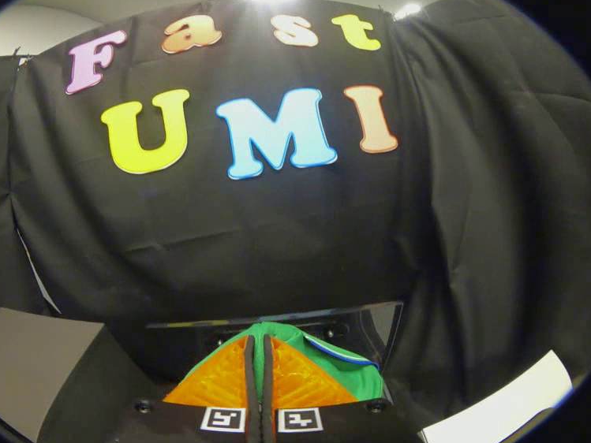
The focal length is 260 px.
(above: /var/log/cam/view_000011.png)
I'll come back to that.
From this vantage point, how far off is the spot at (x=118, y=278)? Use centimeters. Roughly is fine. The spot at (x=118, y=278) has a depth from the camera of 77 cm.
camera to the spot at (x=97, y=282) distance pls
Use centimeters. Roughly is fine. Looking through the camera, the spot at (x=97, y=282) is about 74 cm away.
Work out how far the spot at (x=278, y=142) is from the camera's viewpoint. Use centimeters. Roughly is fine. As far as I can tell, the spot at (x=278, y=142) is 81 cm from the camera.
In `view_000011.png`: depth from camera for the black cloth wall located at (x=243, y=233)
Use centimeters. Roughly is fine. The camera is separated from the black cloth wall located at (x=243, y=233) by 85 cm.
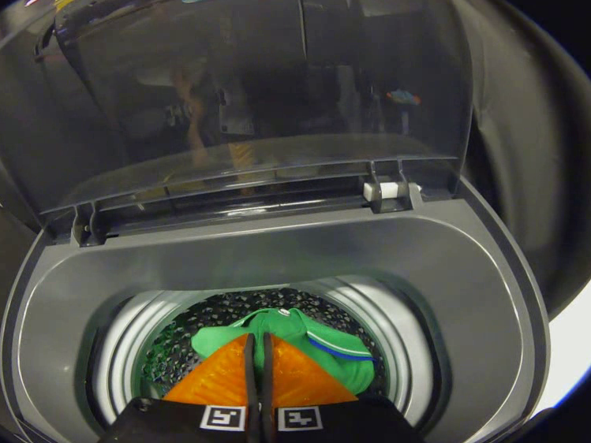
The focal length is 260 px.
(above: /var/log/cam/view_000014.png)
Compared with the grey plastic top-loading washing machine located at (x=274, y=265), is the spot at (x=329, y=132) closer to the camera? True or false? true
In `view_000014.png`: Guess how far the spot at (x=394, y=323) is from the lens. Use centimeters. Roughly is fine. The camera sees the spot at (x=394, y=323) at a depth of 18 cm.
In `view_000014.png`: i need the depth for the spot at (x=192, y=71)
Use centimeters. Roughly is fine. The estimated depth of the spot at (x=192, y=71) from the camera is 11 cm.
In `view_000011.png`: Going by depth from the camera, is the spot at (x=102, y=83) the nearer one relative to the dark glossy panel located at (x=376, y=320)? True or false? false
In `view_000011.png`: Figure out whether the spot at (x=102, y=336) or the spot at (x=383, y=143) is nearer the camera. When the spot at (x=383, y=143) and the spot at (x=102, y=336) are compared by distance to the camera, the closer is the spot at (x=102, y=336).
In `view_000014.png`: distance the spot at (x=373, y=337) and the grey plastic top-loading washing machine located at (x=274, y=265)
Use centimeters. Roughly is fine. The straight-line distance between the spot at (x=373, y=337) and the grey plastic top-loading washing machine located at (x=274, y=265) is 10 cm.
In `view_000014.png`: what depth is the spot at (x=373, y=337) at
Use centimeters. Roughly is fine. As far as I can tell, the spot at (x=373, y=337) is 17 cm from the camera.
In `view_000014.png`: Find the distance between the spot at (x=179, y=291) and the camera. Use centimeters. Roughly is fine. The spot at (x=179, y=291) is at a depth of 19 cm.
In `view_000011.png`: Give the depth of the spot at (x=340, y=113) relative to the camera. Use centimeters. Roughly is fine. The camera sees the spot at (x=340, y=113) at a depth of 85 cm.
